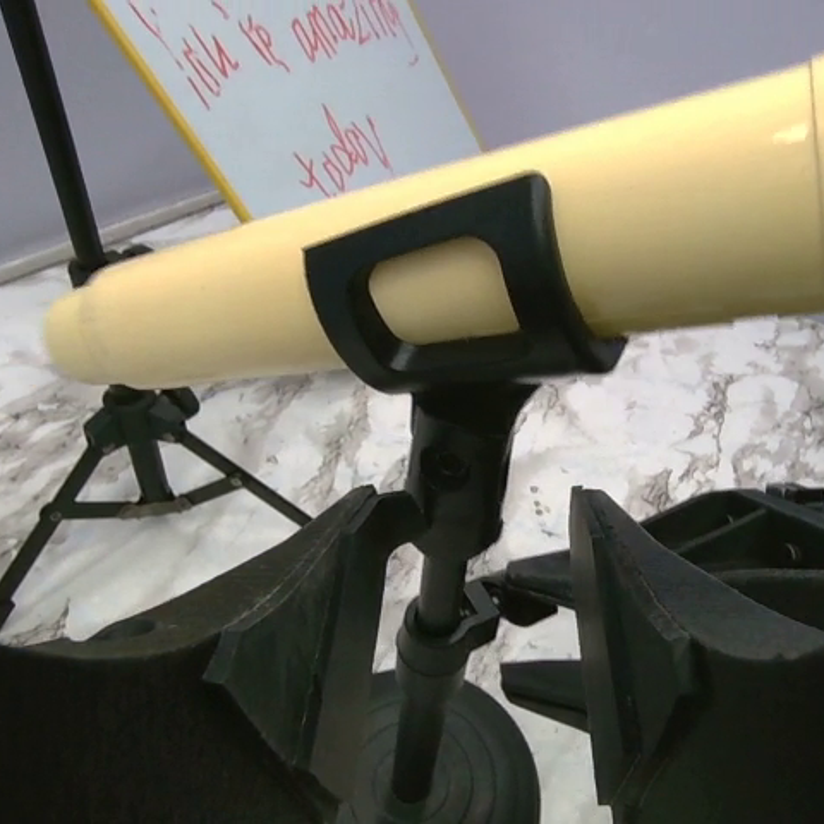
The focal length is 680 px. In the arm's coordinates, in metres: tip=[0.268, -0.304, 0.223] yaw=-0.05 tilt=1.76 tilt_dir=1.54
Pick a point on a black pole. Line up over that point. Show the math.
Black pole: pixel (443, 586)
Going straight down, the gripper lands at: (478, 505)
Gap right in the image ~ -0.005 m
Gap up in the image ~ 0.005 m (measured in the arm's xy plane; from this camera angle, the point appears below the landing spot)
Image right, in the arm's axes = (cos(yaw), sin(yaw)) = (cos(-0.05), sin(-0.05)) = (0.999, -0.050)
Image up, in the arm's axes = (-sin(yaw), cos(yaw)) = (0.050, 0.999)
Move = gap right * image right + gap up * image up = -0.005 * (0.999, -0.050) + 0.005 * (0.050, 0.999) = (-0.005, 0.005) m
New position = tip + move = (0.268, -0.304) + (-0.005, 0.005) = (0.263, -0.299) m
Distance to move = sqrt((-0.005)**2 + 0.005**2) = 0.007 m
Lined up to begin with (within 0.02 m)? 0.007 < 0.02, so yes
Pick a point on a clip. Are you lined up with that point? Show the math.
Clip: pixel (454, 292)
Going straight down, the gripper lands at: (478, 505)
Gap right in the image ~ -0.011 m
Gap up in the image ~ -0.009 m (measured in the arm's xy plane; from this camera angle, the point appears above the landing spot)
Image right, in the arm's axes = (cos(yaw), sin(yaw)) = (cos(-0.05), sin(-0.05)) = (0.999, -0.050)
Image up, in the arm's axes = (-sin(yaw), cos(yaw)) = (0.050, 0.999)
Move = gap right * image right + gap up * image up = -0.011 * (0.999, -0.050) + (-0.009) * (0.050, 0.999) = (-0.011, -0.008) m
New position = tip + move = (0.268, -0.304) + (-0.011, -0.008) = (0.257, -0.312) m
Distance to move = sqrt((-0.011)**2 + (-0.008)**2) = 0.014 m
Lined up (within 0.02 m)? 0.014 < 0.02, so yes
